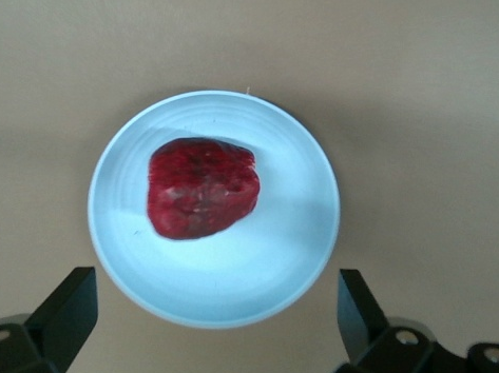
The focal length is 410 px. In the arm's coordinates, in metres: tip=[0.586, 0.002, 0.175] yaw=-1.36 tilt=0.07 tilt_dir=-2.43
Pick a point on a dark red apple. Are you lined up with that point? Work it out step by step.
Dark red apple: at (203, 180)
Where the gripper would land: (222, 205)
Offset right in the image ≈ -0.013 m
Offset up in the image ≈ 0.018 m
Image right, in the arm's axes = (cos(yaw), sin(yaw)) = (cos(-1.36), sin(-1.36)) = (0.209, -0.978)
Image up, in the arm's axes = (-sin(yaw), cos(yaw)) = (0.978, 0.209)
Move = offset right · image right + offset up · image up = -0.013 · (0.209, -0.978) + 0.018 · (0.978, 0.209) = (0.015, 0.016) m
Target = tip + move = (0.586, 0.002) + (0.015, 0.016) = (0.601, 0.018) m
Distance to move = √(0.015² + 0.016²) = 0.022 m
Lined up (within 0.02 m)? 0.022 ≥ 0.02, so no
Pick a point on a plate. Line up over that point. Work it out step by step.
Plate: at (235, 276)
Where the gripper would land: (222, 205)
Offset right in the image ≈ 0.008 m
Offset up in the image ≈ -0.087 m
Image right, in the arm's axes = (cos(yaw), sin(yaw)) = (cos(-1.36), sin(-1.36)) = (0.209, -0.978)
Image up, in the arm's axes = (-sin(yaw), cos(yaw)) = (0.978, 0.209)
Move = offset right · image right + offset up · image up = 0.008 · (0.209, -0.978) + (-0.087) · (0.978, 0.209) = (-0.083, -0.026) m
Target = tip + move = (0.586, 0.002) + (-0.083, -0.026) = (0.503, -0.024) m
Distance to move = √((-0.083)² + (-0.026)²) = 0.087 m
Already lined up (within 0.02 m)? 0.087 ≥ 0.02, so no
